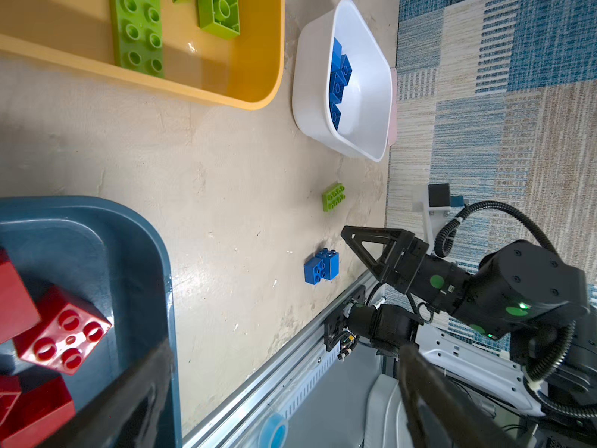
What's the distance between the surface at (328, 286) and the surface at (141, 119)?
Around 15.8 inches.

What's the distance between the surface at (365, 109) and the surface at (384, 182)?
Around 10.0 inches.

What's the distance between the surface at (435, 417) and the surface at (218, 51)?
Around 11.4 inches.

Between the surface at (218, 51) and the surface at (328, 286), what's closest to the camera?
The surface at (218, 51).

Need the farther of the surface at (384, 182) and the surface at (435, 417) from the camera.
The surface at (384, 182).

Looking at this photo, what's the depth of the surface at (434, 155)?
Around 27.4 inches.

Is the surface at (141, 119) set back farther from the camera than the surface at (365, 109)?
No.

